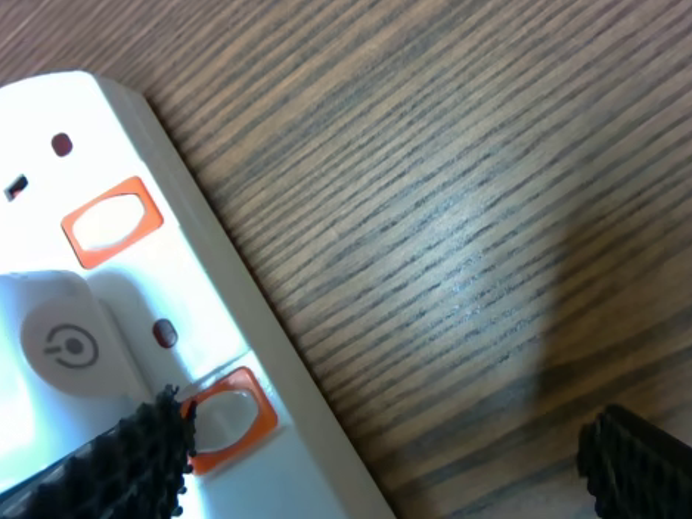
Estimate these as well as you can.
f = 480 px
Query: Fingertips to the orange switch at column 227, row 416, what's the distance, in centimetres? Just the number.
Result: 4
